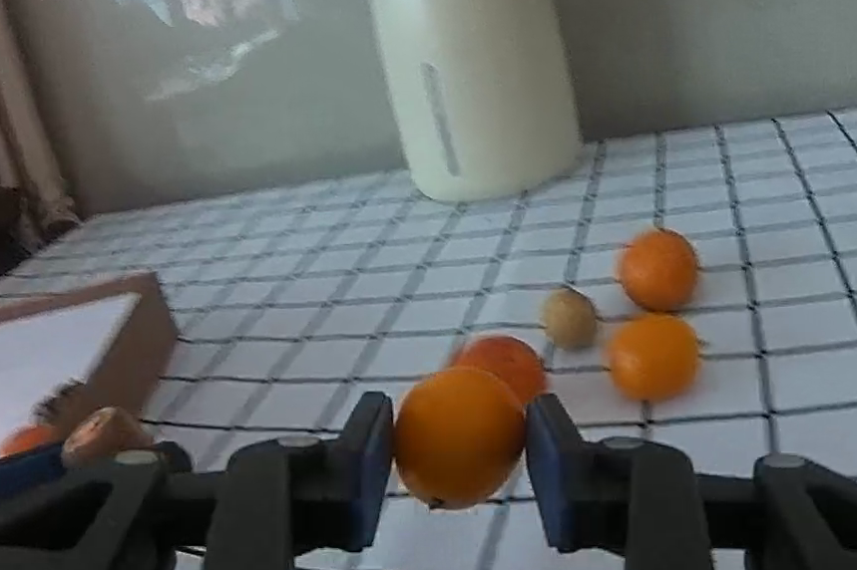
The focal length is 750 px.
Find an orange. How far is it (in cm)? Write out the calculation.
Location: (657, 266)
Edges: (617, 270), (698, 270)
Size in pixels = 698 − 617 = 81 px
True size ≈ 3.8 cm
Distance = focal length × true size / size in pixels = 750 × 3.8 / 81 = 35.2 cm
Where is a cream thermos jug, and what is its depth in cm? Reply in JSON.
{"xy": [464, 15], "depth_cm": 48.4}
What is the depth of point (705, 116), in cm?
59.9
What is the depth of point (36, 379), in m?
0.412
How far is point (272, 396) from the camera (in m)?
0.355
